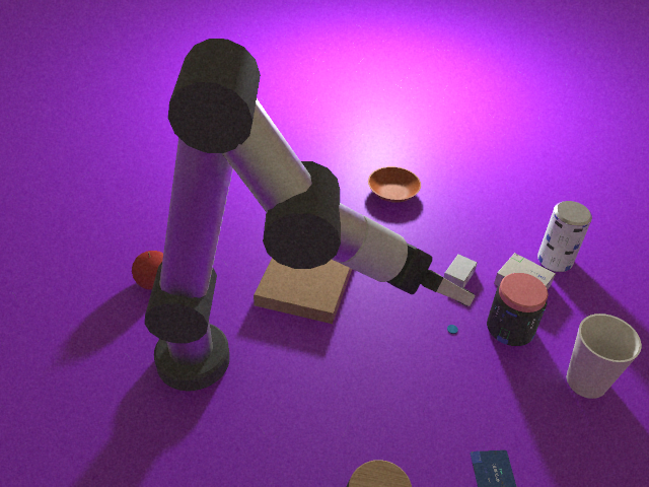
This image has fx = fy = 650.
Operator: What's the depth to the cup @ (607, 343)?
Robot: about 986 millimetres
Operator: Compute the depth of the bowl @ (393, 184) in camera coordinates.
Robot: about 1351 millimetres
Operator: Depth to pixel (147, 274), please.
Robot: about 1083 millimetres
